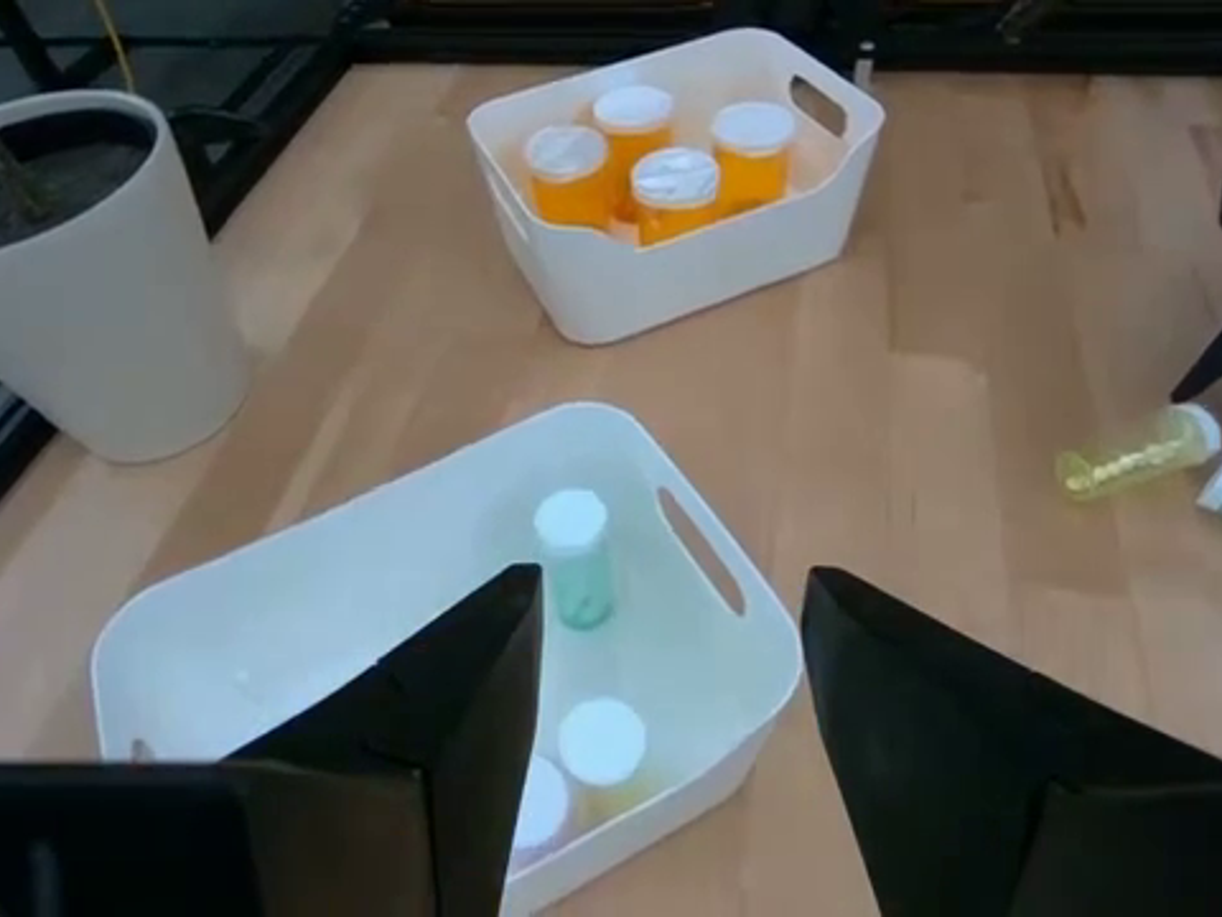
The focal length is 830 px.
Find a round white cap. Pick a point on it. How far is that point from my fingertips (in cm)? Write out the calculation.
Where the fingertips would meet: pixel (677, 611), depth ≈ 11.0 cm
Round white cap: pixel (602, 737), depth ≈ 24.6 cm
Forward = object depth - fingertip depth = 24.6 - 11.0 = 13.6 cm
Right of the fingertips ≈ -1.0 cm
Down from the fingertips ≈ 6.1 cm
Straight-line distance = sqrt(forward^2 + right^2 + down^2) = sqrt(13.6^2 + (-1.0)^2 + 6.1^2) = 14.9 cm
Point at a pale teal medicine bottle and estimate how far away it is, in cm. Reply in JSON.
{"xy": [574, 518], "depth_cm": 29.9}
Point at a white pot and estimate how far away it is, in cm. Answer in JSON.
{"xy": [87, 314], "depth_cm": 34.2}
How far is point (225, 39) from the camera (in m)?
2.770
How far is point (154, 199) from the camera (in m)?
0.343
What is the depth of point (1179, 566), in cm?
33.7
